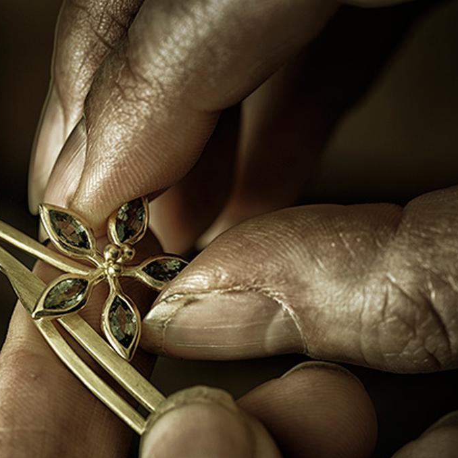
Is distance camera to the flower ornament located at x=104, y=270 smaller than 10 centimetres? no
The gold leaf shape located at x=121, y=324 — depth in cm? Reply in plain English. The gold leaf shape located at x=121, y=324 appears at a camera distance of 20.8 centimetres.
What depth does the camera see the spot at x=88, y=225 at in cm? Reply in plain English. The estimated depth of the spot at x=88, y=225 from the camera is 21.7 centimetres.
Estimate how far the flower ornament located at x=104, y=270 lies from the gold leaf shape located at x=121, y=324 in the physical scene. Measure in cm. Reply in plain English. Measured in 3D, the distance from the gold leaf shape located at x=121, y=324 to the flower ornament located at x=104, y=270 is 1.0 centimetres.
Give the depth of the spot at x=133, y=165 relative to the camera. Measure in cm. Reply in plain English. Along the camera's viewing axis, the spot at x=133, y=165 is 21.6 centimetres out.
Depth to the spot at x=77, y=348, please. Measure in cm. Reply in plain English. The estimated depth of the spot at x=77, y=348 from the camera is 21.6 centimetres.
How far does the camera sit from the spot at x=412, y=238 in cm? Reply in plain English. The distance between the lens and the spot at x=412, y=238 is 19.7 centimetres.
